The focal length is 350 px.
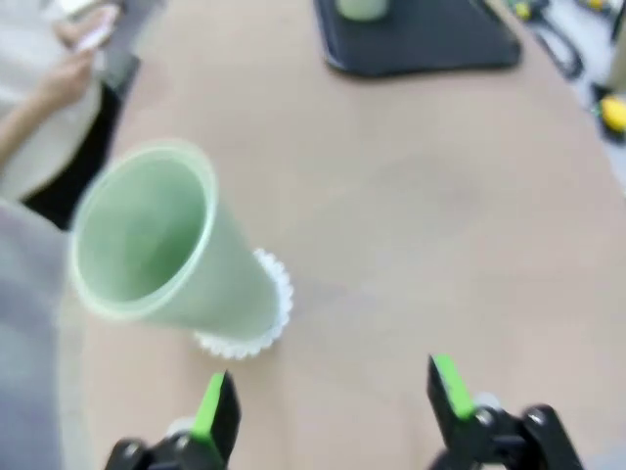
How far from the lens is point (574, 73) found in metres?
0.515

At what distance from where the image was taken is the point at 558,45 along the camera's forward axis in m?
0.561

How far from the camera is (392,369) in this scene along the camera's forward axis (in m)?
0.264

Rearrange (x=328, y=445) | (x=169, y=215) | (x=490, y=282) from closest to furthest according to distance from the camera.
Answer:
(x=169, y=215) < (x=328, y=445) < (x=490, y=282)

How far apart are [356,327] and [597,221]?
263 mm

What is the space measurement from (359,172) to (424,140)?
0.250 feet

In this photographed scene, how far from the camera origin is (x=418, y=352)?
26.5 cm

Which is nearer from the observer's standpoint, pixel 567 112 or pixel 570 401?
pixel 570 401

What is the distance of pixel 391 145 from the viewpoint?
0.340 m

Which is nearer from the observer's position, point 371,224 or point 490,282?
point 490,282

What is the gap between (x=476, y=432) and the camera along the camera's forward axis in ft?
0.263

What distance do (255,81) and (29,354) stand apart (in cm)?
176.6

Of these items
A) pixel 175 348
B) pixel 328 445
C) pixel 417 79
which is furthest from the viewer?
pixel 417 79

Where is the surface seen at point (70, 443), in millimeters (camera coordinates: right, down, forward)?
(-1087, 913, 1149)

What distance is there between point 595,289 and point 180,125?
485 mm

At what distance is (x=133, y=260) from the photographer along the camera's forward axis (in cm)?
20.5

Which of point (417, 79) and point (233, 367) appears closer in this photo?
point (233, 367)

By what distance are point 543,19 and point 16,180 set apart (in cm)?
113.5

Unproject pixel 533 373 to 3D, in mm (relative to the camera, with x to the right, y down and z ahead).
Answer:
(183, 110, 240)

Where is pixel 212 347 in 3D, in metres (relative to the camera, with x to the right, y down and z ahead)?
(-0.086, 0.093, 0.293)

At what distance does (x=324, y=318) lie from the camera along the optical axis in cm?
28.8

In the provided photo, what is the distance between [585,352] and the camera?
0.234 m

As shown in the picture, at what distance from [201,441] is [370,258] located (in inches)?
9.20
